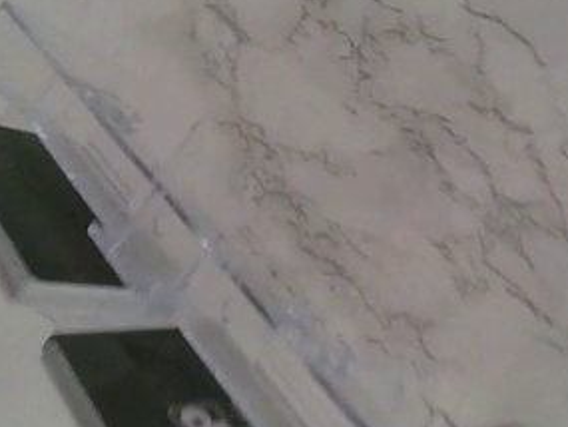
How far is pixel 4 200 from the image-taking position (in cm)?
21.9

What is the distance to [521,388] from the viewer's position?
221 mm

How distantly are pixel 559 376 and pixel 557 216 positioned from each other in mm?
46

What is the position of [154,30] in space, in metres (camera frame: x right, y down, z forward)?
(-0.058, -0.081, 0.349)

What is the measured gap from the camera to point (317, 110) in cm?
28.7

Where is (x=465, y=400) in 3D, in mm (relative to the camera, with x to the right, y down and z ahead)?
(53, 54, 229)

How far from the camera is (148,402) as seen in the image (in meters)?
0.18

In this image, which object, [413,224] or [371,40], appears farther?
[371,40]

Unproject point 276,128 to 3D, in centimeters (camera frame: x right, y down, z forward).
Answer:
(-0.3, -3.2, 29.6)

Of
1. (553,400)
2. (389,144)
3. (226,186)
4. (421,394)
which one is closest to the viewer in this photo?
(553,400)

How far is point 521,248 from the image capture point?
0.23 metres

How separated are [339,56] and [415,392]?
0.406 feet

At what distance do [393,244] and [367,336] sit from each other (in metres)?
0.03

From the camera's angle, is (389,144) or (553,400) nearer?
(553,400)

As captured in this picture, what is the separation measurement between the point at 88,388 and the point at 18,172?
8.5 centimetres

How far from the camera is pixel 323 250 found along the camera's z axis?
10.62 inches

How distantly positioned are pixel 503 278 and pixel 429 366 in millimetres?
35

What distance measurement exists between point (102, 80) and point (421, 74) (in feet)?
0.53

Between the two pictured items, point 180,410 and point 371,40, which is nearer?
point 180,410

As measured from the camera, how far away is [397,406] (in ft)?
0.79

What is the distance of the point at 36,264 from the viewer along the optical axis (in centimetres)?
20.3

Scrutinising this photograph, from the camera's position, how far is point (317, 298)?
26.5 centimetres

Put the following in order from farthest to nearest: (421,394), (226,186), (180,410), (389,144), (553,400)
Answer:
(226,186) > (389,144) > (421,394) > (553,400) > (180,410)
